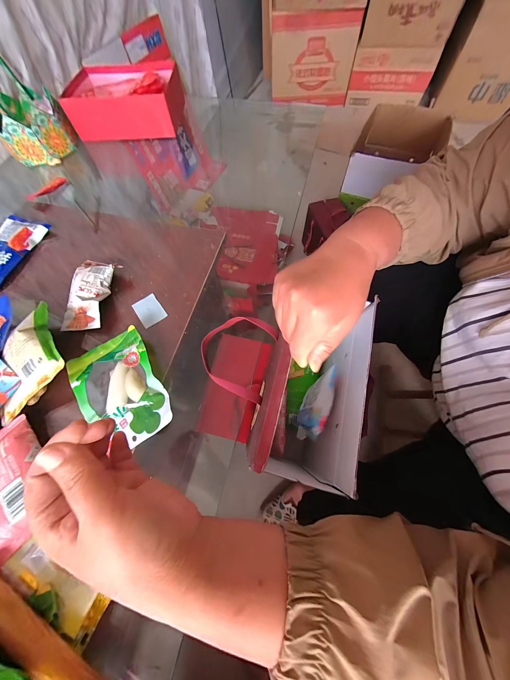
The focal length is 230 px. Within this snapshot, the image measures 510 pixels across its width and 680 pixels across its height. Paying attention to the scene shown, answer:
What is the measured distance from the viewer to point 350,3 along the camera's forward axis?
56.63 inches

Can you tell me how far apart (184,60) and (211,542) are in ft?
6.708

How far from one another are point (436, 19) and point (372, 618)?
2.586 metres

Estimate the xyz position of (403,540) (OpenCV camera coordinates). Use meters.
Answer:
(0.123, 0.166, 0.189)

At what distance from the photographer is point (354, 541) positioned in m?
0.179

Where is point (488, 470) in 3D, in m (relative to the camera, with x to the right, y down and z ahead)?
(0.228, 0.128, 0.223)

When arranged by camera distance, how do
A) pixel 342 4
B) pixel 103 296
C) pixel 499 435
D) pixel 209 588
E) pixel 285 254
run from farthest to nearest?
pixel 342 4
pixel 285 254
pixel 103 296
pixel 499 435
pixel 209 588

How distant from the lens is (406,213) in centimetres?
24.7

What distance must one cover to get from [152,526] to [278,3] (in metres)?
2.698

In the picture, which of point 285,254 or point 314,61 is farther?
point 314,61

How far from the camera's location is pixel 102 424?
0.187 meters

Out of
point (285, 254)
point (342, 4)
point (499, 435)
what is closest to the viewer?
point (499, 435)

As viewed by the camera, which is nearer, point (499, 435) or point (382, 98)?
point (499, 435)

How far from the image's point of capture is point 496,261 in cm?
23.5

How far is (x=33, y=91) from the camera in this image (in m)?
0.605

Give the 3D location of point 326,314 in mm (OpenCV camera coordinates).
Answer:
(60, -22, 192)

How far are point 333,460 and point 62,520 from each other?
0.299 metres

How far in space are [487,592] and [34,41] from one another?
4.453 ft

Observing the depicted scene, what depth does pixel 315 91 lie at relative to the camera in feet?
5.606

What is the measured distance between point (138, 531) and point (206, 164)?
6.005ft

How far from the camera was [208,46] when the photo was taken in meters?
1.407

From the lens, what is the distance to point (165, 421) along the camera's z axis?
0.977ft

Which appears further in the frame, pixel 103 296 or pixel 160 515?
pixel 103 296
